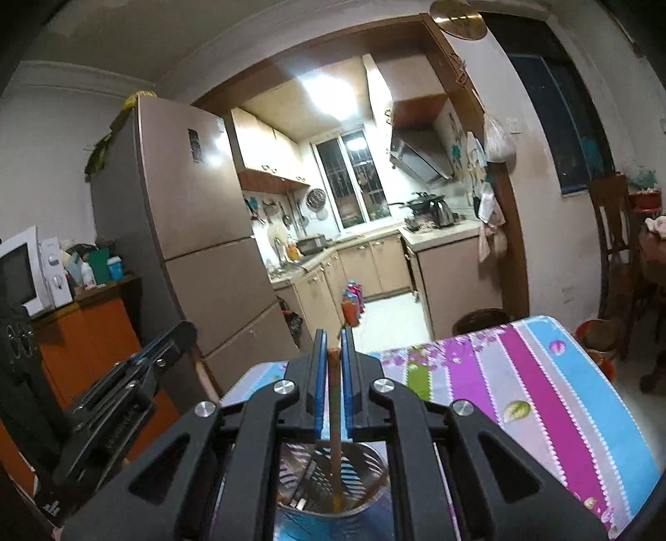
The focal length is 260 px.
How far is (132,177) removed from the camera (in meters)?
0.674

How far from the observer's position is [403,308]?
8.634ft

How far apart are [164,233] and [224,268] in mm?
310

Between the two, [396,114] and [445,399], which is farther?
[396,114]

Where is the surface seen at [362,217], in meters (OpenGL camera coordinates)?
(0.378, 0.806, -3.465)

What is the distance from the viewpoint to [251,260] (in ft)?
3.791

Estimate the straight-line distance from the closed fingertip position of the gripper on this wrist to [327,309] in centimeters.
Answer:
207.5

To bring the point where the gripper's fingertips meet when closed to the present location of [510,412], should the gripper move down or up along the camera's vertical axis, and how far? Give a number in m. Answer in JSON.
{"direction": "down", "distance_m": 0.160}

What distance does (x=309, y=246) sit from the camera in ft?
9.669

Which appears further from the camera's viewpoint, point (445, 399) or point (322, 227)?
point (322, 227)

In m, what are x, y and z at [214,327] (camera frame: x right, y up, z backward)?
(-0.438, -0.190, -0.848)

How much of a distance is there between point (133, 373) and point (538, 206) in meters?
1.537

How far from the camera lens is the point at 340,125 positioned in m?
3.056

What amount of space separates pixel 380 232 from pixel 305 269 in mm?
1303

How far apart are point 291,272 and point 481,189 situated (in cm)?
142.7

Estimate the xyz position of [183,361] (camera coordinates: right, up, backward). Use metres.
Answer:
(-0.574, -0.325, -0.806)

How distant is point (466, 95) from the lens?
3.140ft

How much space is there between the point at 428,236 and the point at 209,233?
50.45 inches

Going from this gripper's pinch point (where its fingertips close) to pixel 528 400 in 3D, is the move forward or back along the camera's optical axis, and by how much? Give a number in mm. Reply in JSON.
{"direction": "forward", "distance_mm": 133}

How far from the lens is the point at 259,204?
2.641 metres

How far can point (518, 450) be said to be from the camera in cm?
4.3

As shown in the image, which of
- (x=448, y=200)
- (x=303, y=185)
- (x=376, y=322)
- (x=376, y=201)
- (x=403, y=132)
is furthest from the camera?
(x=376, y=201)

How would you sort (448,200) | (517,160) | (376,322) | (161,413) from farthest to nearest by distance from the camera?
(376,322)
(448,200)
(517,160)
(161,413)

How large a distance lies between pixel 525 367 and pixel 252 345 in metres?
0.972

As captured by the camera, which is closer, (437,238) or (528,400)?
(528,400)

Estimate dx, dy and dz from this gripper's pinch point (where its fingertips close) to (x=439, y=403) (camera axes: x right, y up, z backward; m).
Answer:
(0.166, -0.168, -0.220)

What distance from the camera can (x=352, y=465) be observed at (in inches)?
6.28
